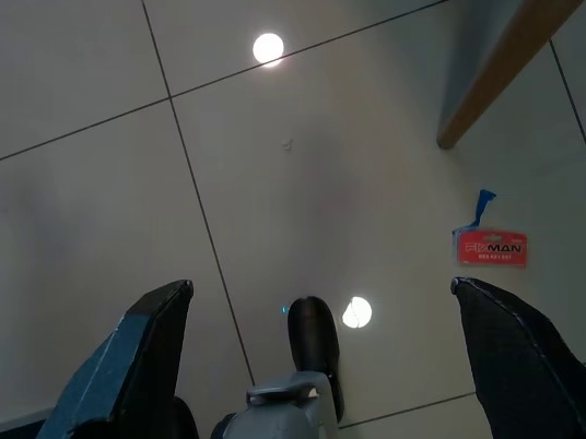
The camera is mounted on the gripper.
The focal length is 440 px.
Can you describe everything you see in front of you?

I'm looking down at a pale tiled floor with dark grout lines and two bright round light reflections. A small red package with white lettering and a blue strip lies on the right, below a brown wooden post or leg. Dark gripper fingers frame the lower part of the view, with a grey and black object between them at the bottom.

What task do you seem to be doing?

Possibly picking up an item from the floor

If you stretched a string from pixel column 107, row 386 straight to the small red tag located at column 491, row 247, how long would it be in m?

0.674 m

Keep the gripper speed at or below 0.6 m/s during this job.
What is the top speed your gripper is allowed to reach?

0.6 m/s

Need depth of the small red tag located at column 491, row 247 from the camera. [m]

0.660 m

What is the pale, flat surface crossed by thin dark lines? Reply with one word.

Floor

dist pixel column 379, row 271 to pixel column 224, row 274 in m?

0.243 m

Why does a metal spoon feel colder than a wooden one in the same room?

Metal conducts heat away from your hand faster than wood does.

